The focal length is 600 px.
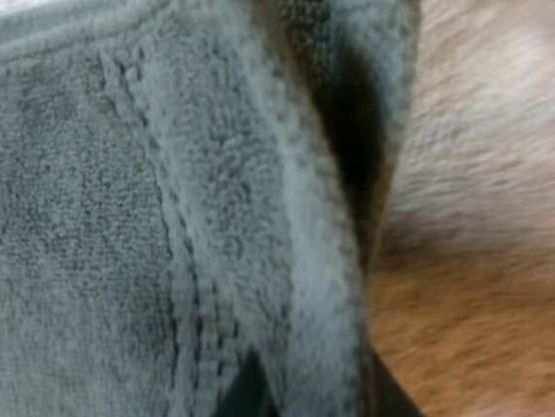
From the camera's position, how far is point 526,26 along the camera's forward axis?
180mm

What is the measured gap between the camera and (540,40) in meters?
0.180

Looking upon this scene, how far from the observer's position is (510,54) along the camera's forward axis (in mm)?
182

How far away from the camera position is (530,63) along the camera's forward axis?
18.1cm

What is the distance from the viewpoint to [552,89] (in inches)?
7.13

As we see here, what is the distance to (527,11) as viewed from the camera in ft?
0.590

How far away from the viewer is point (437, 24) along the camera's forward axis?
18.5 cm
